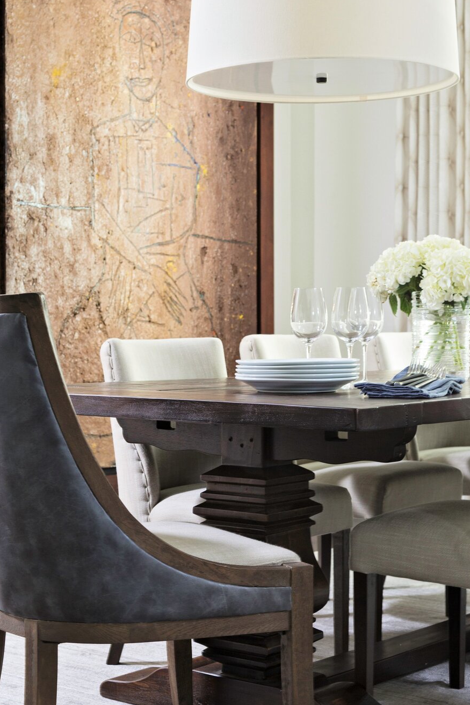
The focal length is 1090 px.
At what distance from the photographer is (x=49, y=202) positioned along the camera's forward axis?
168 inches

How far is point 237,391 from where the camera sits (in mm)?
2456

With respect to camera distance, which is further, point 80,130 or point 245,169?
point 245,169

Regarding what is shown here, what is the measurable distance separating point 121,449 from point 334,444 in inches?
34.4

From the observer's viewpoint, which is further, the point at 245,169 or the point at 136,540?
the point at 245,169

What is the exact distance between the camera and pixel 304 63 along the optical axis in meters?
2.76

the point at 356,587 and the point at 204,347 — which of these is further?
the point at 204,347

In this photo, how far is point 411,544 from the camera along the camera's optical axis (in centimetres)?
232

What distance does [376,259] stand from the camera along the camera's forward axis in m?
5.69

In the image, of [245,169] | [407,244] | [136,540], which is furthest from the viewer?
[245,169]

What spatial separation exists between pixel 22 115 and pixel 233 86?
1555 millimetres

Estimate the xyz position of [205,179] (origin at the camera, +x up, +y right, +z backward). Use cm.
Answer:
(78, -13, -496)

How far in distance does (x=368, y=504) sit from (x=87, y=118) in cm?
209

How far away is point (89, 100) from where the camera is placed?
14.5 feet

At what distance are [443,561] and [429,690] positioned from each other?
0.54 meters

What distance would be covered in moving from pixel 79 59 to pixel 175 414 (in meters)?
2.61

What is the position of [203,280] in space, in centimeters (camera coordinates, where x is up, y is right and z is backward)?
(32, -14, -494)

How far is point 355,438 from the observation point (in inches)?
82.6

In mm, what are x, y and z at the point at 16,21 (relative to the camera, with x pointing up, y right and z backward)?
(1244, -819, -4122)

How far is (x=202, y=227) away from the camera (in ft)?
16.2

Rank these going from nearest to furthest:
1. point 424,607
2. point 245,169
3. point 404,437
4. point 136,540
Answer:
point 136,540 < point 404,437 < point 424,607 < point 245,169

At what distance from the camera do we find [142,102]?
4.63 meters

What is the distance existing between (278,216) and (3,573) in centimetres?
382
